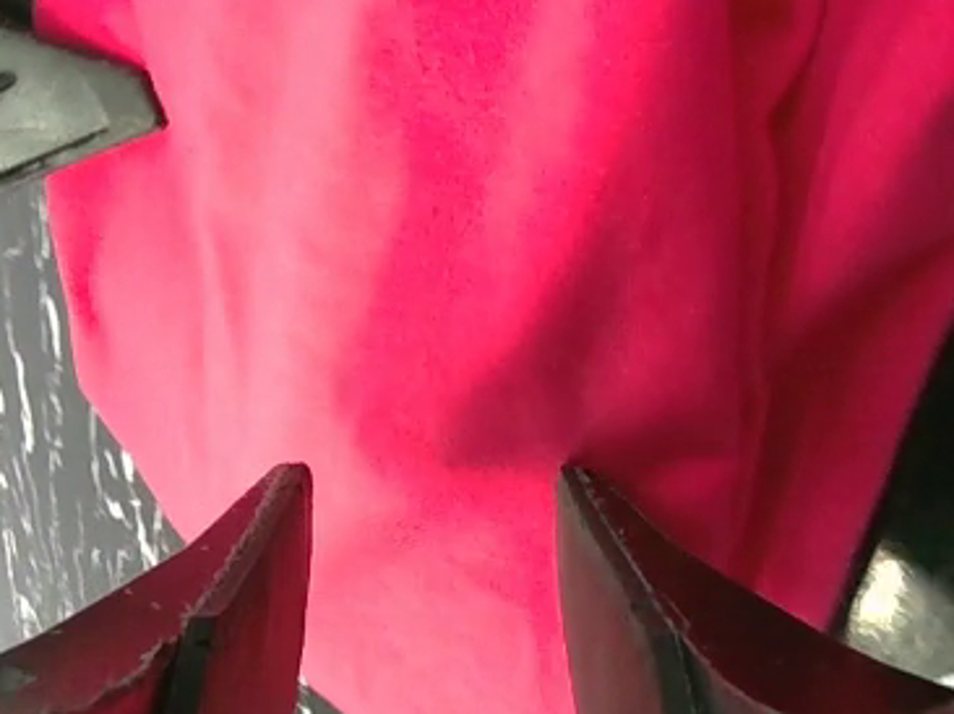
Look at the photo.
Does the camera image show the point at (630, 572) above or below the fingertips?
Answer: In the camera image, the point at (630, 572) is below the fingertips.
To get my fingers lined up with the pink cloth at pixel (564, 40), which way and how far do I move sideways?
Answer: From here, 0.6 inches to the right.
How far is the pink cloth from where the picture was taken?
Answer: Roughly 4.7 inches.
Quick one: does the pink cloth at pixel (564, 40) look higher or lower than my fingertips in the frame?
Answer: The pink cloth at pixel (564, 40) is higher in the frame.
